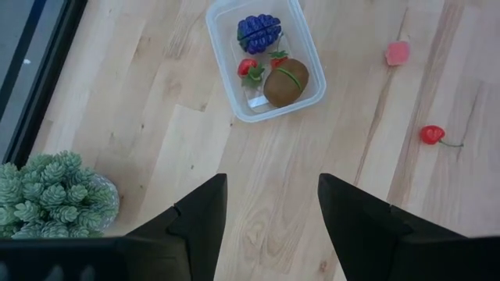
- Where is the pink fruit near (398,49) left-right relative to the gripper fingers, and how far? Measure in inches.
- Right by 7.3 inches
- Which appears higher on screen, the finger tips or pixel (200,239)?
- The finger tips
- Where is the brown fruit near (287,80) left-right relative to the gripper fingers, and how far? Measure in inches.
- Right by 1.3 inches
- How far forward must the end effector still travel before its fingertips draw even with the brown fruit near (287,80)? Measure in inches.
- Roughly 9.1 inches
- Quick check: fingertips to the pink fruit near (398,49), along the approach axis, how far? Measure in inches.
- Roughly 10.4 inches
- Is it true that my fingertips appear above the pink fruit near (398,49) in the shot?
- No
